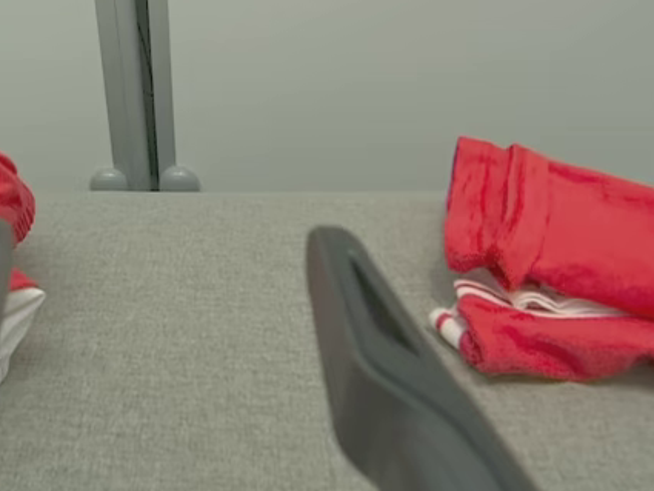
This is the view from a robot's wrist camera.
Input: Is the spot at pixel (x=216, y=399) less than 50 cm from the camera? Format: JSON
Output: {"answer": true}
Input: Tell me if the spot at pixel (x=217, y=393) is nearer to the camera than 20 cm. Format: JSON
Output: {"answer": false}
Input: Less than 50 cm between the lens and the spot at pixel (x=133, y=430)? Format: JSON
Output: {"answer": true}
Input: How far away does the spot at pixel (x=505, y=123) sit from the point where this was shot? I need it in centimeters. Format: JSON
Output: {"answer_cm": 72}
